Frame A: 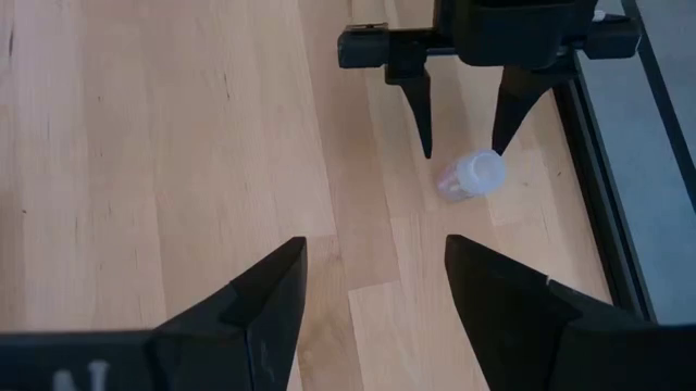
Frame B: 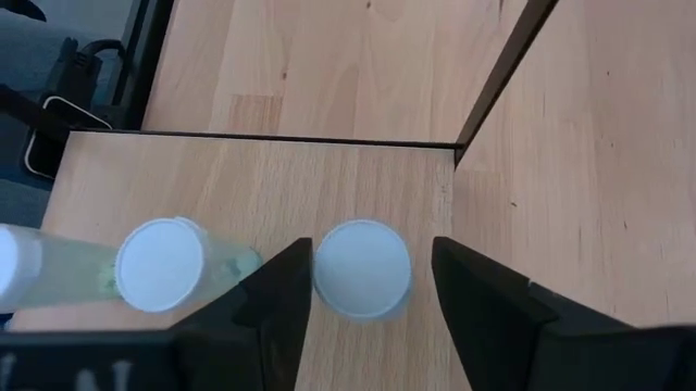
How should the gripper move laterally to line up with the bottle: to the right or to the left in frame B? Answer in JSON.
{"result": "left"}

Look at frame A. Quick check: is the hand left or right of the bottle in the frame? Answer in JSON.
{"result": "left"}

